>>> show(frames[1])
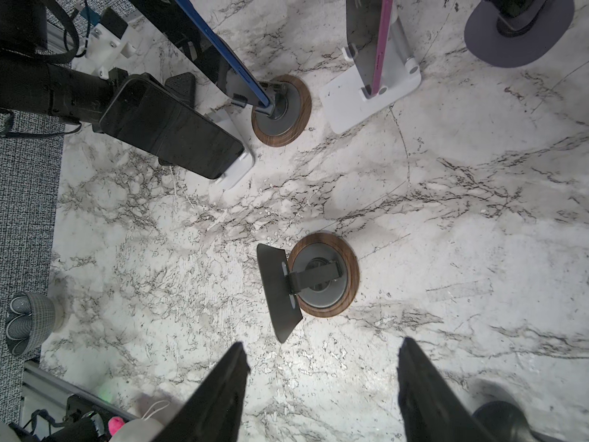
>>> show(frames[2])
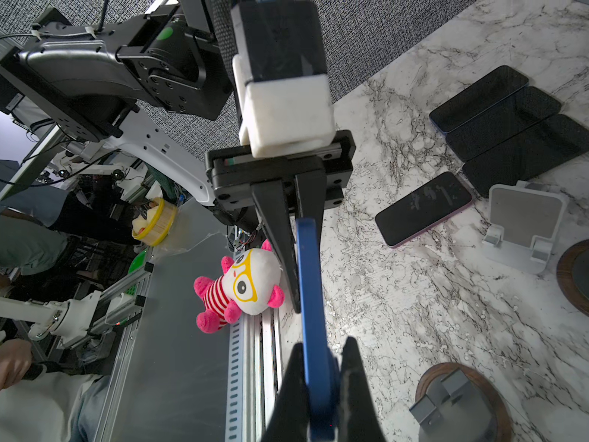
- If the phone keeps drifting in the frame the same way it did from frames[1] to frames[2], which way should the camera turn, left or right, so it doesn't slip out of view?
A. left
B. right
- B
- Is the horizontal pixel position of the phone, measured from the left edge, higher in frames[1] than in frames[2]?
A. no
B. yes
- A
